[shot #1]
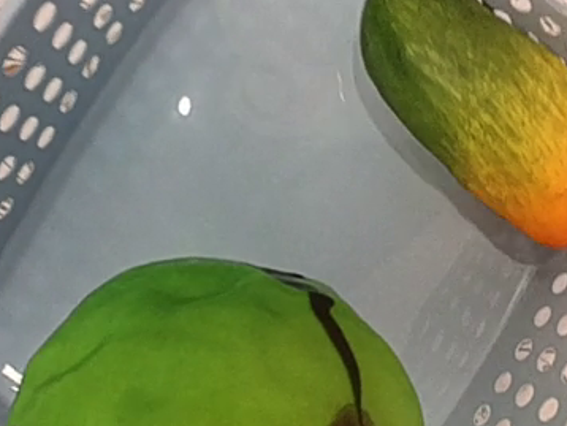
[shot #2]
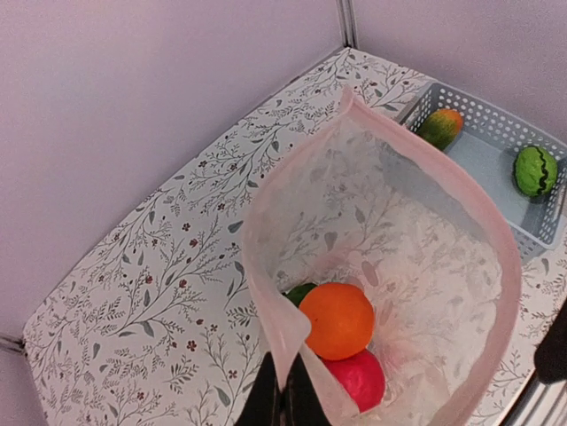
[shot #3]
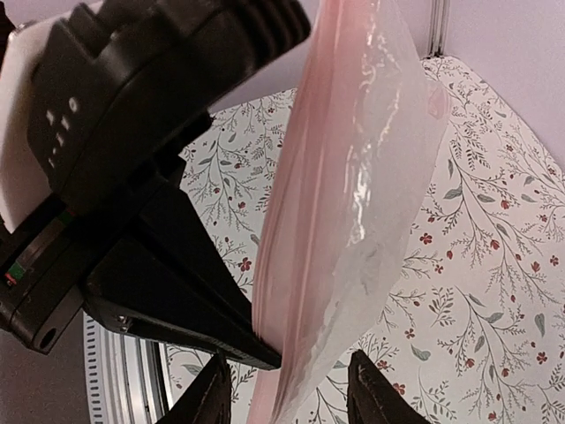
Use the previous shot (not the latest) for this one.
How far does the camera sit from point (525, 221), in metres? About 0.370 metres.
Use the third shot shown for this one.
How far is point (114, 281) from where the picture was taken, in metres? I'd say 0.075 metres.
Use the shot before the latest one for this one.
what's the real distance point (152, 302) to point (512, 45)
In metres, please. Best guess: 0.823 metres.
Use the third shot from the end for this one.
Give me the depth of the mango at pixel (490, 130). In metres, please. Maybe 0.165 metres.
